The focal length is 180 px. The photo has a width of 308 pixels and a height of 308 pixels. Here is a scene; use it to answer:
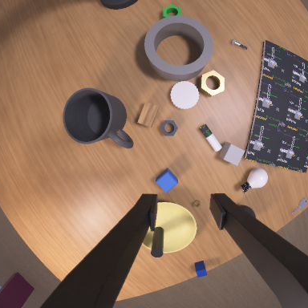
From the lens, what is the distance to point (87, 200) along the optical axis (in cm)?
34.6

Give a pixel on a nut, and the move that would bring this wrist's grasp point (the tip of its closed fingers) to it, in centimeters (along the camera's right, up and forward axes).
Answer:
[168, 133], offset (0.5, 6.5, 18.2)

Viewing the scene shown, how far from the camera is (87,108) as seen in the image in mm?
297

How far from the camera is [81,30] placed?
0.282 metres

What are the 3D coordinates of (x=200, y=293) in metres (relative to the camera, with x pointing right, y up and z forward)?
(0.450, -1.475, 1.450)

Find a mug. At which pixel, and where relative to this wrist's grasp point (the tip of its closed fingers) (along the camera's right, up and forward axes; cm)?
[95,117], offset (-12.5, 9.6, 19.6)

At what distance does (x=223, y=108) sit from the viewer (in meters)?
0.290

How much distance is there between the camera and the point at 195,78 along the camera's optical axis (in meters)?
0.285

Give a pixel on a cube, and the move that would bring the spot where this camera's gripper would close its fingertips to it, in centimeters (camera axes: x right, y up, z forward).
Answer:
(167, 180), offset (0.3, -1.4, 18.3)

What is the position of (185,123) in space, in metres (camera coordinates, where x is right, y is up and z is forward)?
(0.054, 0.052, 0.301)

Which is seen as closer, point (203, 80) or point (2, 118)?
point (203, 80)

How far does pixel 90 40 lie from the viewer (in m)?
0.285

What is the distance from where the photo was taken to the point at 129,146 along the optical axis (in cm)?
25.7

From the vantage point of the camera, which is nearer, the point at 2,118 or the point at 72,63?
the point at 72,63

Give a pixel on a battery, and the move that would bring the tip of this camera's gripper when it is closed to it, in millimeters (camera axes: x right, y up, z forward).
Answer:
(210, 137), offset (75, 59, 176)

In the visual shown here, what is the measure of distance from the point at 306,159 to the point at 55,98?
530 millimetres

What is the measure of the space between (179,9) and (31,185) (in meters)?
0.482

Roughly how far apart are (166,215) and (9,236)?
237.3 cm

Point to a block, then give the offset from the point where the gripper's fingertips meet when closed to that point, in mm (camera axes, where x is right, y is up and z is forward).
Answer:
[148, 114], offset (-28, 94, 171)

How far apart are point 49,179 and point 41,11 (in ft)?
1.319

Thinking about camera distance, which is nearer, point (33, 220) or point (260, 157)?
point (260, 157)

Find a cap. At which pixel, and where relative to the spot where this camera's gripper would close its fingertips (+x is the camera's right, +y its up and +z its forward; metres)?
(184, 95), offset (0.031, 0.128, 0.169)

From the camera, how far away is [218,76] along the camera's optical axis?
0.262 m
